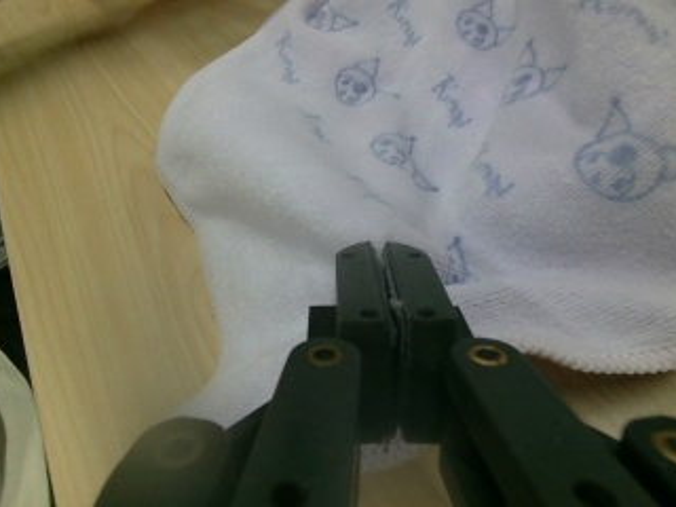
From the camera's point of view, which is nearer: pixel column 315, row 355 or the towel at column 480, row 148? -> pixel column 315, row 355
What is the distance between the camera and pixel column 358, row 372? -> 0.067 m
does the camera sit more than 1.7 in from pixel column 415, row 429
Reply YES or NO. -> YES
